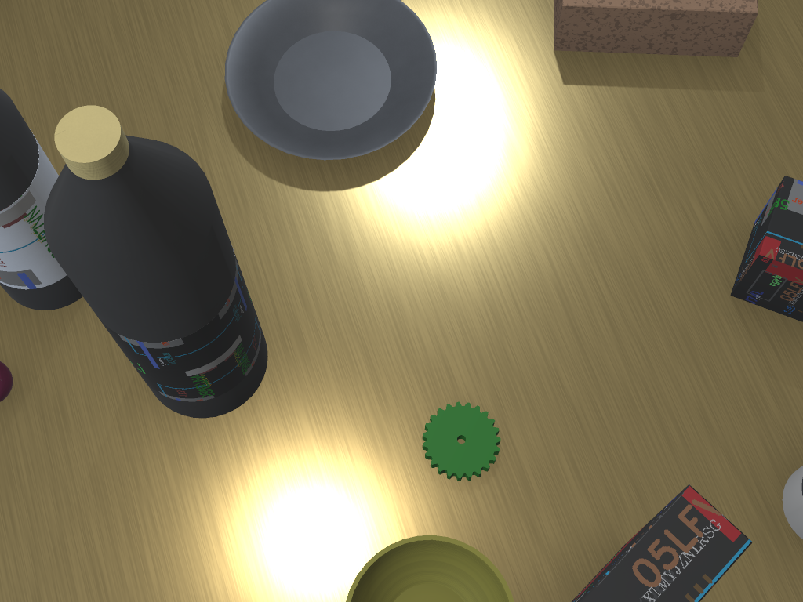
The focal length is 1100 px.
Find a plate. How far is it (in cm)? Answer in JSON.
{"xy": [330, 74], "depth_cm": 86.8}
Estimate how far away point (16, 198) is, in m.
0.663
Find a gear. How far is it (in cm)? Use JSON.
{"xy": [458, 453], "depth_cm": 74.7}
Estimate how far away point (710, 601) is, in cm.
71.8
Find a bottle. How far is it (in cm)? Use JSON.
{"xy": [154, 263], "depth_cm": 54.7}
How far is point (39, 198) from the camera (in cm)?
68.5
